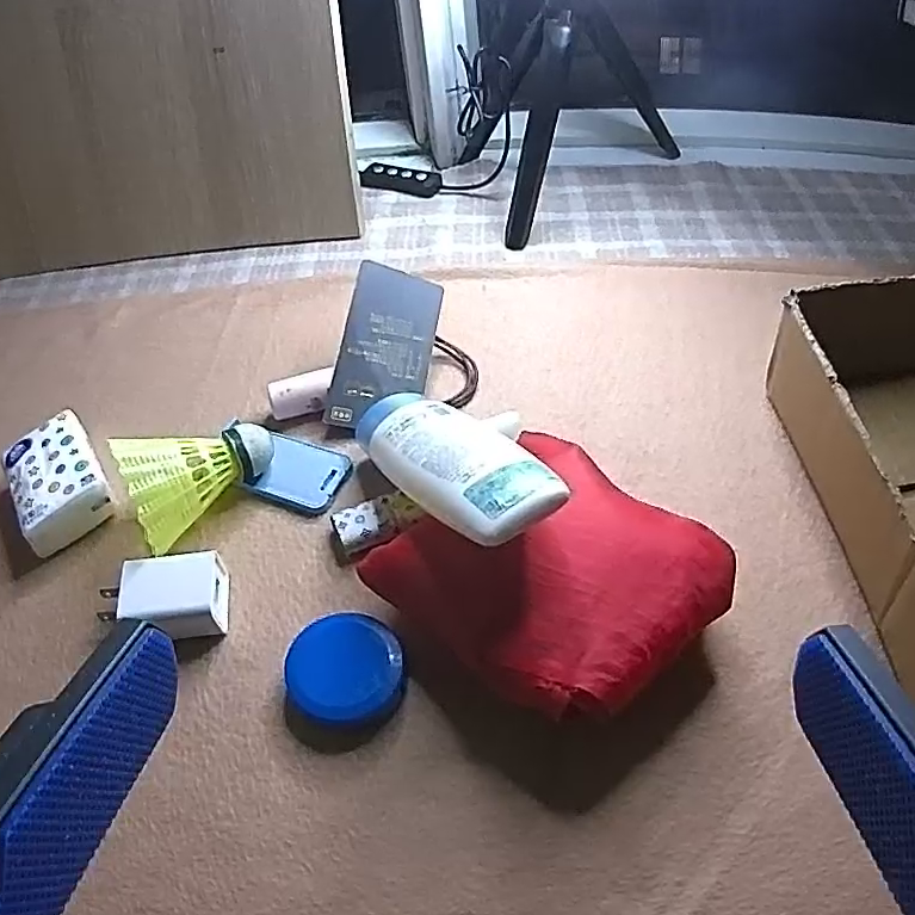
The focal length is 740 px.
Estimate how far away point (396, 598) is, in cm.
29.0
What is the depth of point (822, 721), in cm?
9.5
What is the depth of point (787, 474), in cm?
34.3
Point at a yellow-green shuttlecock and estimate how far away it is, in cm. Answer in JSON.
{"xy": [177, 478], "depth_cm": 31.9}
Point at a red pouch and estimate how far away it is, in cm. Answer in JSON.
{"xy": [568, 618], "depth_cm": 25.7}
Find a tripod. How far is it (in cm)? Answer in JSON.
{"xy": [568, 10], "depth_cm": 43.8}
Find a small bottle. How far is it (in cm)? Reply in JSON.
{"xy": [441, 456], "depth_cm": 28.4}
